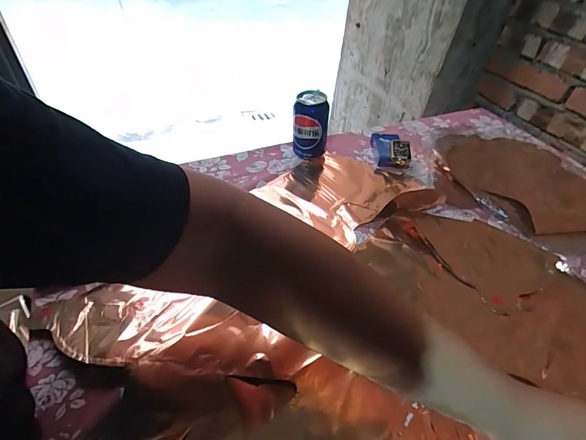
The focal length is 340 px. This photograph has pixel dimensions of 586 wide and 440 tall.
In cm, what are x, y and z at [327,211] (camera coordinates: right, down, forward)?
(5.7, -1.5, 55.8)

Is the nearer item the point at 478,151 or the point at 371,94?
the point at 478,151

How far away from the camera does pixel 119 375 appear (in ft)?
1.12

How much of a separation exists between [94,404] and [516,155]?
0.78 m

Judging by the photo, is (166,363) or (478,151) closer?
(166,363)

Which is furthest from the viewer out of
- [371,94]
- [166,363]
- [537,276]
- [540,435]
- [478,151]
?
[371,94]

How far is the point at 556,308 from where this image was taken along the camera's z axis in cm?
44.1

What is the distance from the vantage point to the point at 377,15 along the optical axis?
1.00 metres

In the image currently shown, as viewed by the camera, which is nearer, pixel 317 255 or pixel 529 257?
pixel 317 255

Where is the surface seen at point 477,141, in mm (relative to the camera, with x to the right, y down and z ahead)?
(368, -157, 670)

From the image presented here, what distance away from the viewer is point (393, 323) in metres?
0.26

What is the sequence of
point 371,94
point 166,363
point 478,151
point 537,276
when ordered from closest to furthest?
point 166,363 → point 537,276 → point 478,151 → point 371,94

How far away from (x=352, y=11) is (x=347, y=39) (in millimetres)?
84

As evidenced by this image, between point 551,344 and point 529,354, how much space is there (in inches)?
1.54

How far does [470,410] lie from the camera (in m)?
0.26

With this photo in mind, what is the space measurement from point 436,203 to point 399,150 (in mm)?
135

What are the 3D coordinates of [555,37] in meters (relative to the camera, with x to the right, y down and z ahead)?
(0.565, -0.393, 0.722)

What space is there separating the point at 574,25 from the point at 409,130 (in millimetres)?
377

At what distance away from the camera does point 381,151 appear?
676mm

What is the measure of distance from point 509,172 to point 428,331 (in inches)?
20.48

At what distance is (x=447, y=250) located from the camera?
49.5 centimetres

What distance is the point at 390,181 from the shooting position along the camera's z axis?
64.6 cm

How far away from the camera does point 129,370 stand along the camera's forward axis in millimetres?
343
